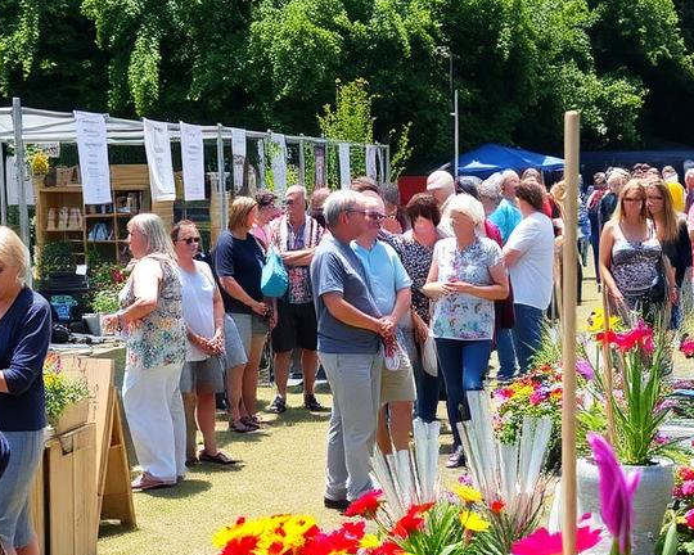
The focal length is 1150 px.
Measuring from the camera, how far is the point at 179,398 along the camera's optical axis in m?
7.63

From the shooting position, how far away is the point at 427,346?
750 centimetres

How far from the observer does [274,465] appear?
26.1 feet

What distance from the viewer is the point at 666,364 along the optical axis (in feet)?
18.5

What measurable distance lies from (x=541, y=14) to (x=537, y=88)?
186 cm

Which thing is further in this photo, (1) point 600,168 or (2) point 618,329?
(1) point 600,168

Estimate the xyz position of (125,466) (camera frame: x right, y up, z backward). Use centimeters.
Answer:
(-126, -108, -649)

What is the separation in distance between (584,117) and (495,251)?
2628 centimetres

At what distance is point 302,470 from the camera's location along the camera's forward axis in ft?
25.5

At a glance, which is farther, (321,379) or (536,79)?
(536,79)

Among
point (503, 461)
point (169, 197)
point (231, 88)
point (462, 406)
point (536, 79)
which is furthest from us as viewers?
point (536, 79)

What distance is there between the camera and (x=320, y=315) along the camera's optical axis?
616 centimetres

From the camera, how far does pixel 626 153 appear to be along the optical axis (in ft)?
115

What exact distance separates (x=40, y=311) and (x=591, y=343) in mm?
2880

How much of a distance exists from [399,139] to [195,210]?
1332cm

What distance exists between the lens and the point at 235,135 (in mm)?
11547

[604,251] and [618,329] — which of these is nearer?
[618,329]

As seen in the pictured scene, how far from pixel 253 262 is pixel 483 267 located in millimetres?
2651

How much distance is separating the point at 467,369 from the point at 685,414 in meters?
1.42

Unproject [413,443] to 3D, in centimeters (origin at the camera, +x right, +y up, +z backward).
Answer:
(19, -49, -335)

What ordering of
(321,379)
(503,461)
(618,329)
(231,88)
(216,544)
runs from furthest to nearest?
(231,88) > (321,379) > (618,329) > (503,461) > (216,544)

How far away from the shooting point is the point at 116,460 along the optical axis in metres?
6.45

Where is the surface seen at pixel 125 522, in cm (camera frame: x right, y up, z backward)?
(-129, -142, -661)
